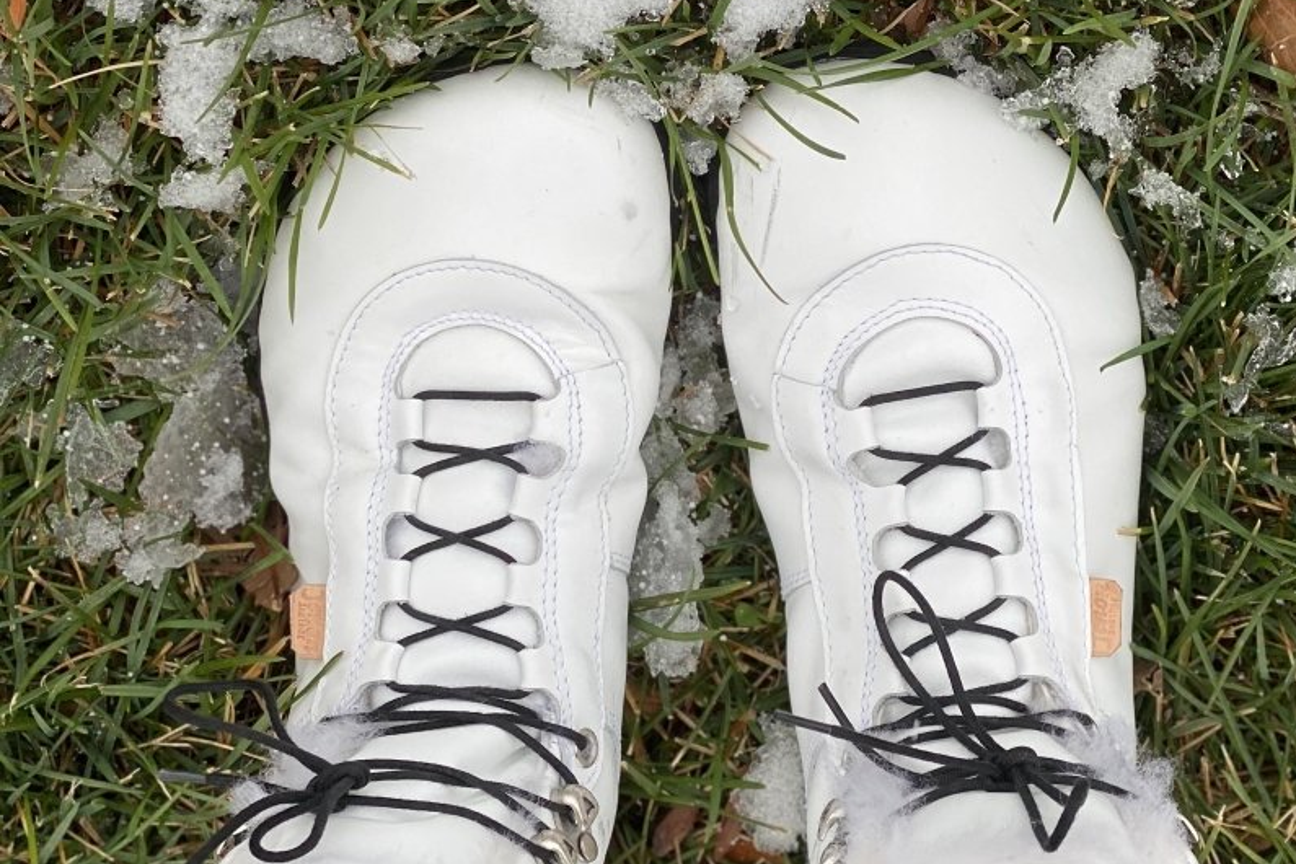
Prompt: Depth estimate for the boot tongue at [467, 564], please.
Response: 50.4 cm

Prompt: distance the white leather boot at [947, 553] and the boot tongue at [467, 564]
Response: 11.9 cm

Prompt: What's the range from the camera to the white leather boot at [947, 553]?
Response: 50.8 cm

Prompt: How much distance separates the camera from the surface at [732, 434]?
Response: 54.3 cm

